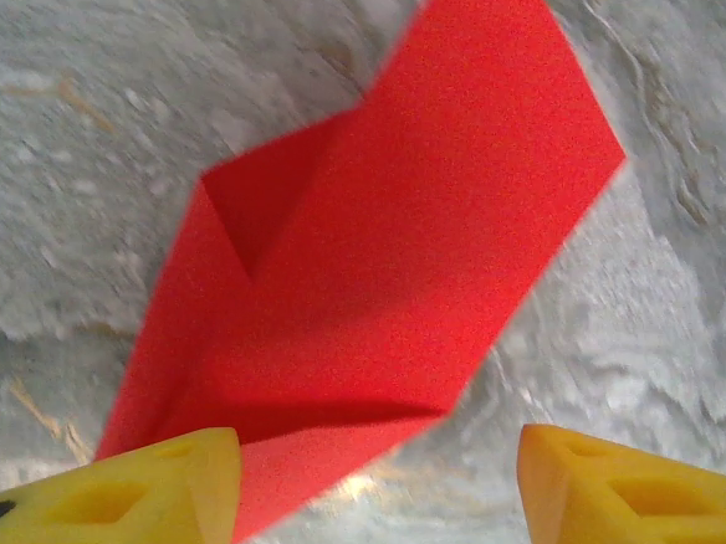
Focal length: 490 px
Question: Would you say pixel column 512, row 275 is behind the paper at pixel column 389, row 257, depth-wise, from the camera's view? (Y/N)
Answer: Y

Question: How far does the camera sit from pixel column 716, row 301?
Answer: Estimated at 21.5 cm.

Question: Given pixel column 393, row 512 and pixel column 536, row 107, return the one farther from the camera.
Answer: The more distant is pixel column 393, row 512.

